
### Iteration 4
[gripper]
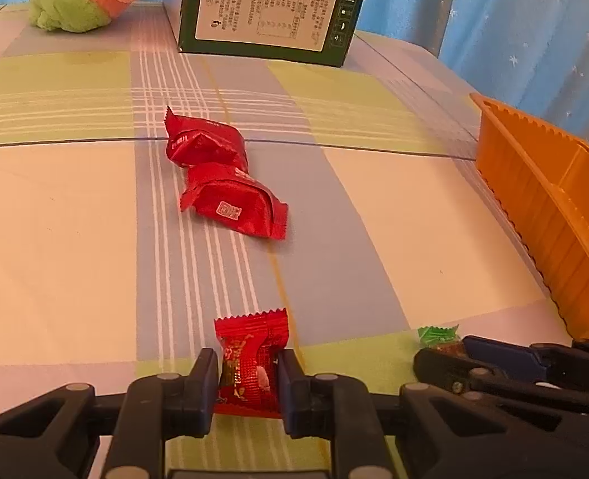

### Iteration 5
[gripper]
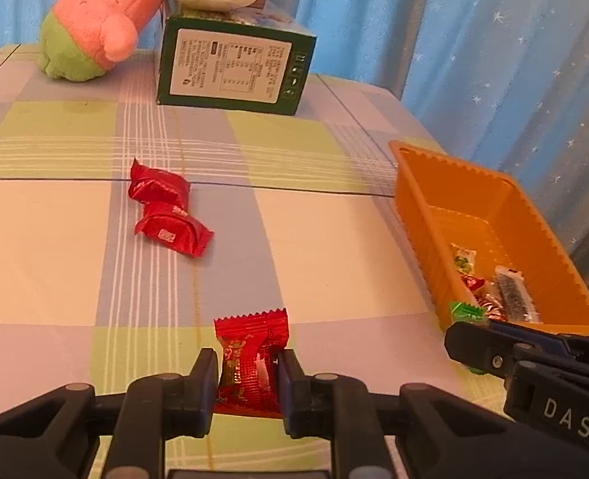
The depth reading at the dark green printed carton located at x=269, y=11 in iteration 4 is 0.40 metres.
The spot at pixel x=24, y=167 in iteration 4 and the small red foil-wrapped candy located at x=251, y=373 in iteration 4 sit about 0.21 metres from each other.
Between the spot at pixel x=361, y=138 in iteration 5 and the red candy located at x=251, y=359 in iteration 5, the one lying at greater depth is the spot at pixel x=361, y=138 in iteration 5.
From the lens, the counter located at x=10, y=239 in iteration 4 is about 0.19 metres away.
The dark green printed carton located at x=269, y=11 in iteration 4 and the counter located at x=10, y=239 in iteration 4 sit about 0.35 metres from each other.
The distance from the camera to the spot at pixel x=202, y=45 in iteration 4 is 0.41 metres.
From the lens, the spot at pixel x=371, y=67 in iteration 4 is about 0.52 metres away.
